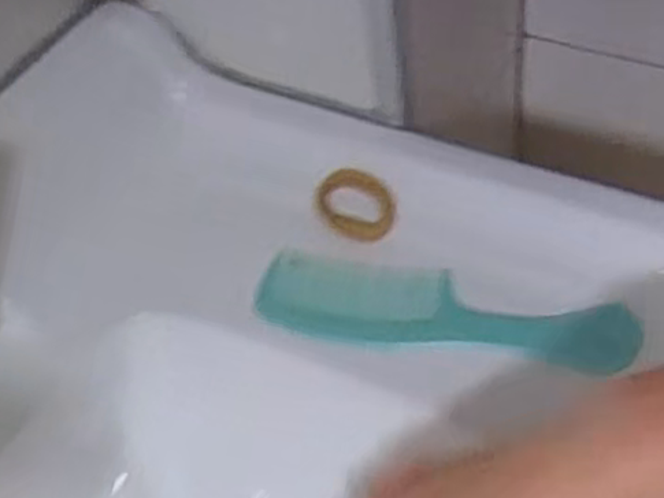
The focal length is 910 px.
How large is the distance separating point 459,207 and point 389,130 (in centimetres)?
7.0

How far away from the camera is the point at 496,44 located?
0.780 meters

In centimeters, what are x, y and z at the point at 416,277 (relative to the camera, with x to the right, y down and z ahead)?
(5.1, 1.6, 53.9)

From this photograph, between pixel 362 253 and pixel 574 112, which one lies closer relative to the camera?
pixel 362 253

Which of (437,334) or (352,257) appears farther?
(352,257)

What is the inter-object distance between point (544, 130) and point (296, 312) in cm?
38.3

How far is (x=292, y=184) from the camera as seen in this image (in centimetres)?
60.1

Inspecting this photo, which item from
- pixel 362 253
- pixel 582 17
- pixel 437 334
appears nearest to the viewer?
pixel 437 334

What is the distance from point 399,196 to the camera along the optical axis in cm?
57.0

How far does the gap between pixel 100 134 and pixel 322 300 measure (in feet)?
0.610

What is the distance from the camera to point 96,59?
23.31 inches

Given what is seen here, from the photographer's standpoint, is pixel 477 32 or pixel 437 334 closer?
pixel 437 334

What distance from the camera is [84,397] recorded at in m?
0.551

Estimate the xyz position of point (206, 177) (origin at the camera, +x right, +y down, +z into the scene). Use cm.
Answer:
(-8.4, -4.9, 61.5)

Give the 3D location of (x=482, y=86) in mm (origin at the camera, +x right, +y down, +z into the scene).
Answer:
(137, -147, 809)

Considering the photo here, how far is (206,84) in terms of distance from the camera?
2.036 feet

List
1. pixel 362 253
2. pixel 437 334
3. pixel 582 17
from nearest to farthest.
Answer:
1. pixel 437 334
2. pixel 362 253
3. pixel 582 17

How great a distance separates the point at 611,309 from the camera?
500 millimetres

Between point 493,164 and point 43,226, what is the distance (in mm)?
280

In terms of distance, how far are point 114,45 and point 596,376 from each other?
0.366m

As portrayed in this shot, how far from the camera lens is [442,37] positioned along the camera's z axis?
767 millimetres

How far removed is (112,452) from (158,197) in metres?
0.163

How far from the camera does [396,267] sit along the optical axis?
0.563 m
